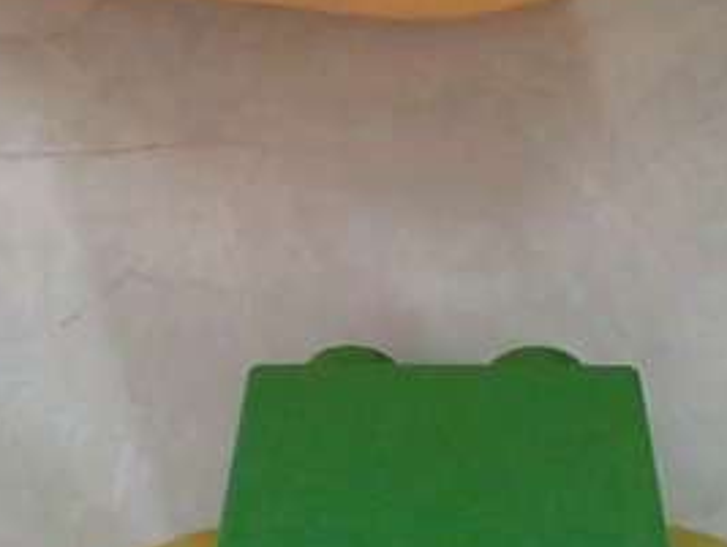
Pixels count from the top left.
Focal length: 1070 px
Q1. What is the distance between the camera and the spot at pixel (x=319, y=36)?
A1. I'd estimate 11.9cm.

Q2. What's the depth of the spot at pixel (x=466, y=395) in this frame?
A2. It's about 7.8cm away.

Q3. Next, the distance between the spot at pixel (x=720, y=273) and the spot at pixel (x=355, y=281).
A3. The distance is about 3.9cm.

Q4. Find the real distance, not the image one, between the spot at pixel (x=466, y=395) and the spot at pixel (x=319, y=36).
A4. That's roughly 5.6cm.

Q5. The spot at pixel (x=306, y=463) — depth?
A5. Depth: 7.5cm.

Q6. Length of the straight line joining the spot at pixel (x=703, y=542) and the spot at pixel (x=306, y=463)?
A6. That's roughly 3.4cm.

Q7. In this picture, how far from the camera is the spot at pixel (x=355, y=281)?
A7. The depth is 11.7cm.

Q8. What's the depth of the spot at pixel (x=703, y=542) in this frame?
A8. Maybe 8.5cm.

